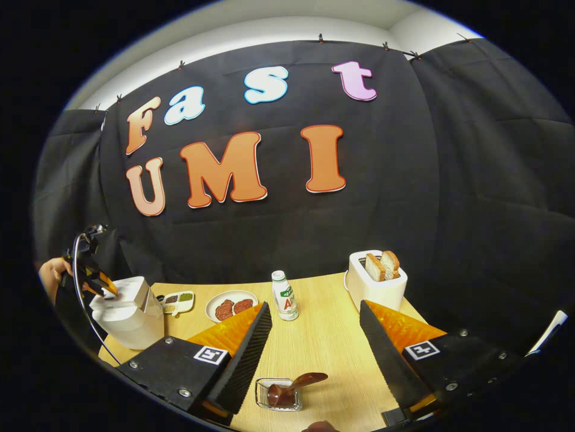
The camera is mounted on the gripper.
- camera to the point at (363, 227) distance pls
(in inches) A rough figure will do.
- ~30 in
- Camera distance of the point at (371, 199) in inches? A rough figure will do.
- ~28 in
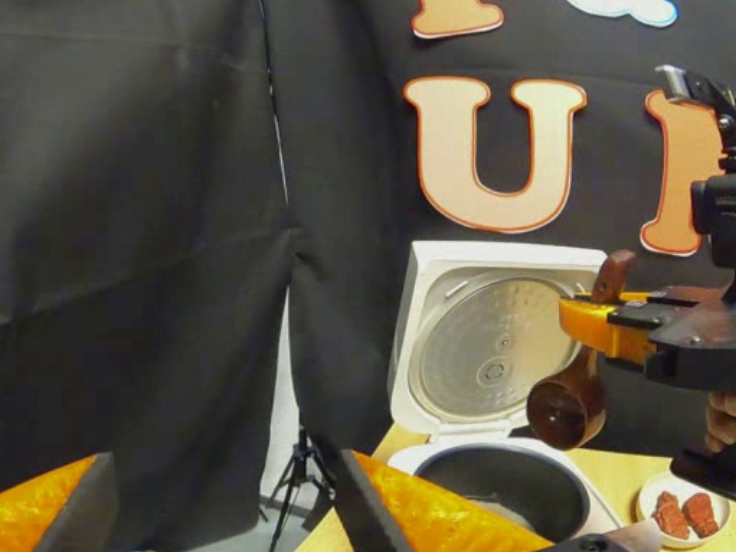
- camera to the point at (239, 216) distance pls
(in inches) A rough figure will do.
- ~33 in
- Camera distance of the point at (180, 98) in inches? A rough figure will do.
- ~25 in
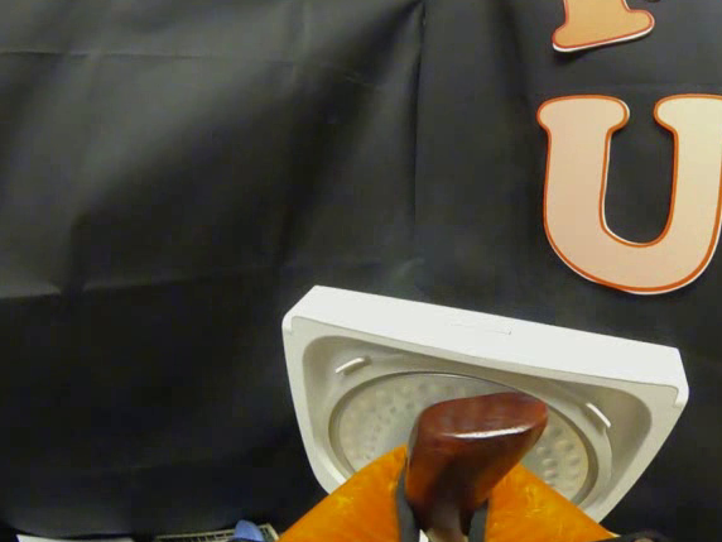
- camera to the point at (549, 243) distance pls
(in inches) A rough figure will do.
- ~23 in
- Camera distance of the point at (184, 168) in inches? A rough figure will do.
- ~24 in
